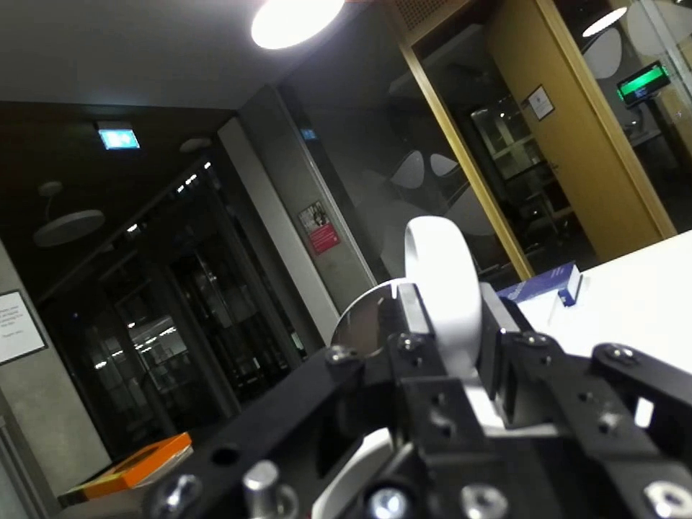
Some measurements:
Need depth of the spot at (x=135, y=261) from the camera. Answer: ~6.04 meters
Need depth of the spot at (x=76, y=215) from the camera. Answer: ~4.03 meters
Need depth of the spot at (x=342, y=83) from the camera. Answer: ~4.83 meters
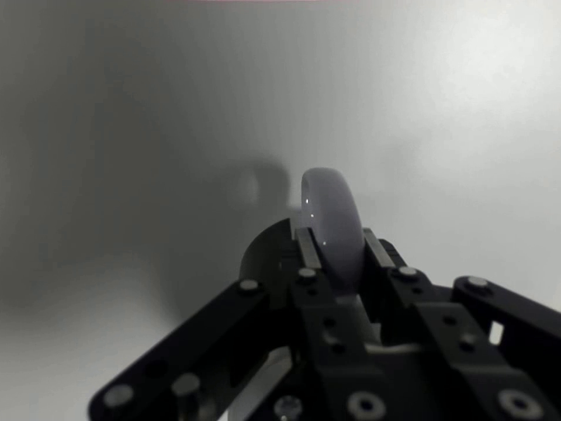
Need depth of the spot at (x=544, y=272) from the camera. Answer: ~0.27 meters
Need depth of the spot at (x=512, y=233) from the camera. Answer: ~0.26 meters
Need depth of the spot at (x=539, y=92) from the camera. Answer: ~0.23 meters
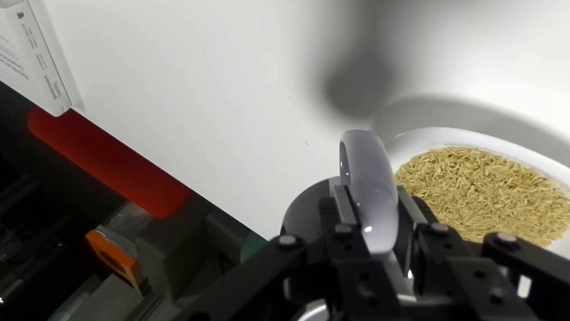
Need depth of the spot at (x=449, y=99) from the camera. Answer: ~0.31 meters
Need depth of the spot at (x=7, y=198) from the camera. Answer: ~5.15 meters
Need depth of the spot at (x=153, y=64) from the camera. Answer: ~0.52 meters
